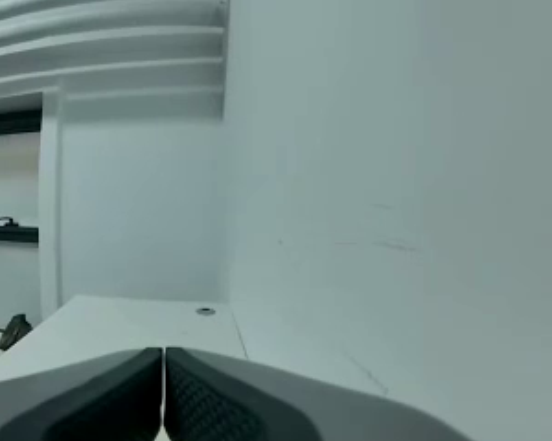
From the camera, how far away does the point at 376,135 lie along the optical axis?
240 mm

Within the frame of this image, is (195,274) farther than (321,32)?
Yes

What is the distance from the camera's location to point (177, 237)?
1431 millimetres

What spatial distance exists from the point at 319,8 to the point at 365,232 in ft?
0.88

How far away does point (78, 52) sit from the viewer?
45.36 inches

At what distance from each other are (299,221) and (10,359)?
0.70 meters

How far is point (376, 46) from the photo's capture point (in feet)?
0.73

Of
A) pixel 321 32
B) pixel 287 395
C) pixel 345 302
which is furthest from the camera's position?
pixel 321 32

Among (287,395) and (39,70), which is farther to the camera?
(39,70)

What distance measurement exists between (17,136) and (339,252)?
2.17 metres

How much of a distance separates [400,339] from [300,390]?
154mm

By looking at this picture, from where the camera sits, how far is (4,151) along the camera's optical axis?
1.29 metres

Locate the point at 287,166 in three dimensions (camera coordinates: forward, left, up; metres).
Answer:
(0.457, -0.021, 0.086)

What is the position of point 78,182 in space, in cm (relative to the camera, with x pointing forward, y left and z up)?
(125.5, 106.9, 21.1)

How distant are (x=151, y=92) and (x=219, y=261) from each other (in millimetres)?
1003

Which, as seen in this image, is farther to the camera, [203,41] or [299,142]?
[203,41]

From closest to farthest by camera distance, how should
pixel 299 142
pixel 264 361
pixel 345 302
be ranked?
pixel 345 302, pixel 299 142, pixel 264 361

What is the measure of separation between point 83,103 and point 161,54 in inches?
21.24

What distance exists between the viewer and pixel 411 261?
0.662 ft

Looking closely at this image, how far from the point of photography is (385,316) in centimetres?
22.2

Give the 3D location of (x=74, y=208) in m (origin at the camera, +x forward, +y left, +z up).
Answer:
(1.258, 1.095, 0.061)

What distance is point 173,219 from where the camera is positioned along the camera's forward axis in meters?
1.42

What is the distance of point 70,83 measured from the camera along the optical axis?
1.20 metres
